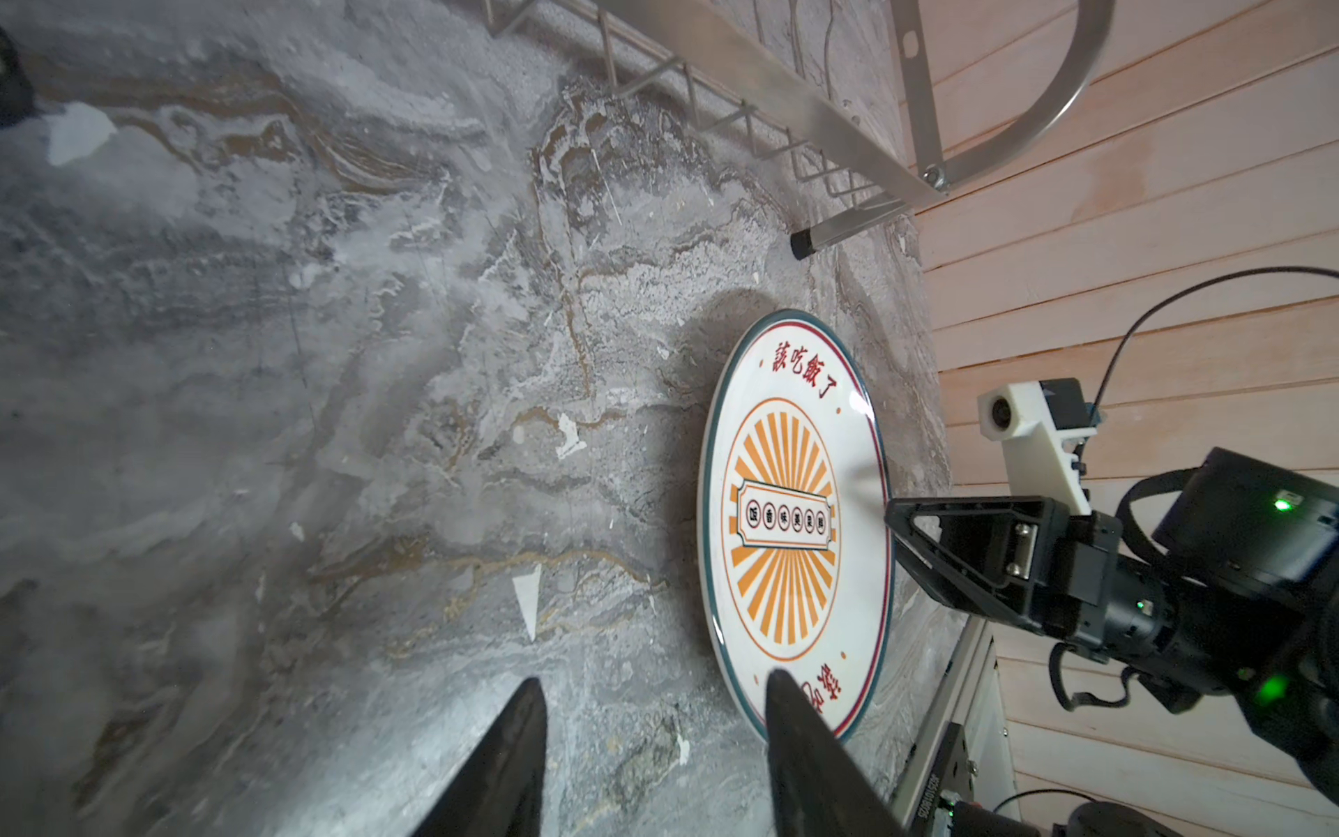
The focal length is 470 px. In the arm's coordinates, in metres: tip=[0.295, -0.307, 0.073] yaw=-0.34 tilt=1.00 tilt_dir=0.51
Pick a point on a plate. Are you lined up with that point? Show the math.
Plate: pixel (792, 475)
Going straight down, the gripper lands at: (513, 648)
Offset right in the picture: about 0.157 m
Offset up in the picture: about 0.059 m
Picture right, in the arm's axes = (cos(yaw), sin(yaw)) = (cos(-0.34), sin(-0.34)) = (0.943, -0.333)
Picture up, in the arm's axes = (-sin(yaw), cos(yaw)) = (0.333, 0.943)
Move = offset right * picture right + offset up * picture up = 0.157 * (0.943, -0.333) + 0.059 * (0.333, 0.943) = (0.168, 0.003) m
Goal = tip + move = (0.295, -0.307) + (0.168, 0.003) = (0.463, -0.304) m
Distance to move = sqrt(0.168^2 + 0.003^2) = 0.168 m
Lined up (within 0.02 m)? 0.168 >= 0.02, so no
